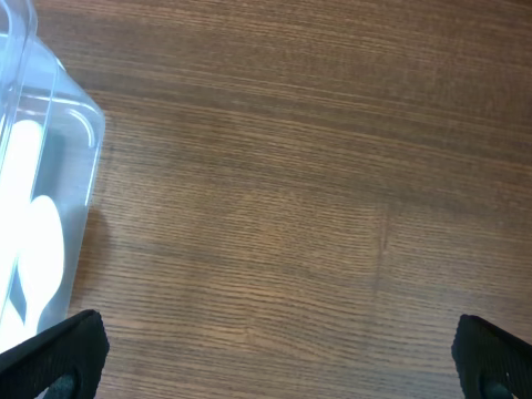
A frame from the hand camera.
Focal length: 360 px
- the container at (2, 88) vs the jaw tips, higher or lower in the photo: higher
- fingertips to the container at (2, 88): 102 mm to the left, 54 mm up, 63 mm forward
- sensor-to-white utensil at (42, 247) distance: 198 mm
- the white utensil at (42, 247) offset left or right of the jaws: 132 mm to the left
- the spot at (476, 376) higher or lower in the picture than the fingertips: lower
